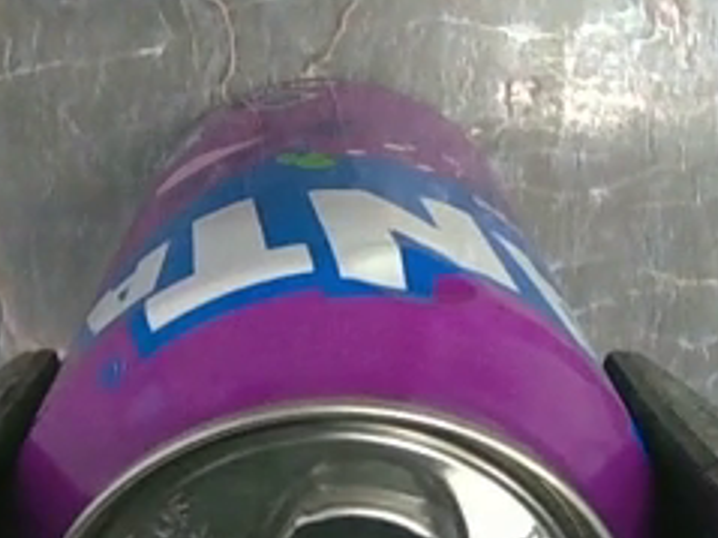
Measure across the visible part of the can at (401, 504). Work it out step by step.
True span ~ 5.7 cm
Endpoints: (19, 504), (650, 504)
Span in pixels = 650 - 19 = 631 px
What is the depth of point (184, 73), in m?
0.197
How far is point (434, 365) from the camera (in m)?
0.100
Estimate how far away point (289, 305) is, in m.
0.106
